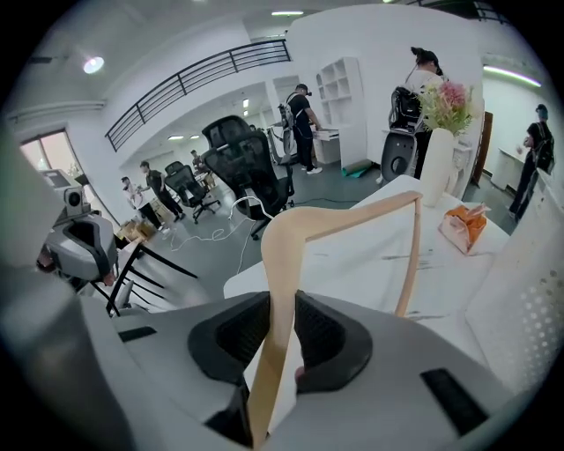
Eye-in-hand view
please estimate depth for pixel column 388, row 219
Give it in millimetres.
~272 mm
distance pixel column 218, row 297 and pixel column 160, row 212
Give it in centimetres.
~358.3 cm
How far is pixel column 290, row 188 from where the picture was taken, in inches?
~50.0 in
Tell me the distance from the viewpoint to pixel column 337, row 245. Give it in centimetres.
~26.8 cm
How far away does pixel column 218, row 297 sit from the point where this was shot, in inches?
~42.4 in
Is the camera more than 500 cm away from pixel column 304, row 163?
nope
